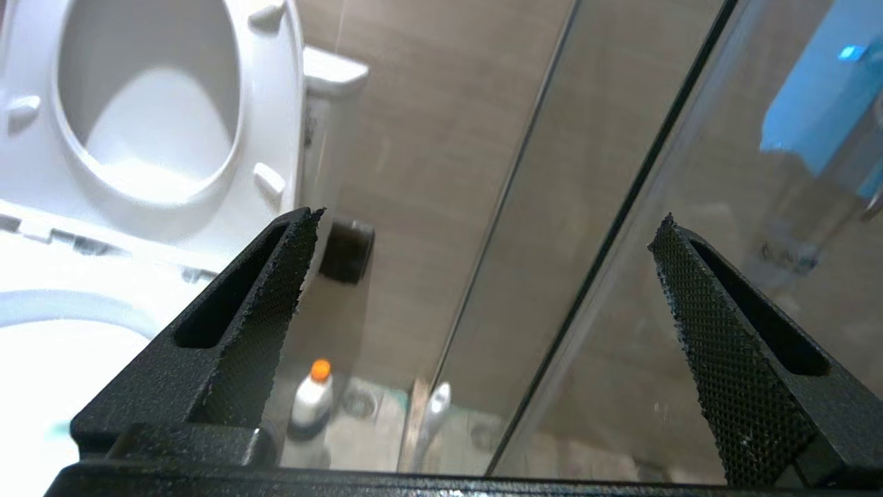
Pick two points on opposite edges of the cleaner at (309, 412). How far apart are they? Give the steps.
True size: about 6.5 cm
Opposite edges: (291, 411), (329, 414)
Apparent size = sqrt((329 - 291)^2 + (414 - 411)^2) = 38 px
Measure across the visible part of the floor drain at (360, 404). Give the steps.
True size: about 8.3 cm
Opposite edges: (342, 398), (376, 409)
Apparent size = sqrt((376 - 342)^2 + (409 - 398)^2) = 36 px
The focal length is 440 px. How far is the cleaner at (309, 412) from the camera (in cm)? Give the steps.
Distance = focal length * true size / apparent size = 440 * 6.5 / 38 = 75.3 cm
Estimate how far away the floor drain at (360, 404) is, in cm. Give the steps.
Distance = focal length * true size / apparent size = 440 * 8.3 / 36 = 101.4 cm
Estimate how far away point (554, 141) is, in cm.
81.8
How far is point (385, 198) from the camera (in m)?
0.896
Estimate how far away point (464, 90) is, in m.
0.807
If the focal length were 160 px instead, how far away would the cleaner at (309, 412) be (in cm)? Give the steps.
Distance = focal length * true size / apparent size = 160 * 6.5 / 38 = 27.4 cm
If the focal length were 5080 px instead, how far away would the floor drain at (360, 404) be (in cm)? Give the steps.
Distance = focal length * true size / apparent size = 5080 * 8.3 / 36 = 1171.2 cm
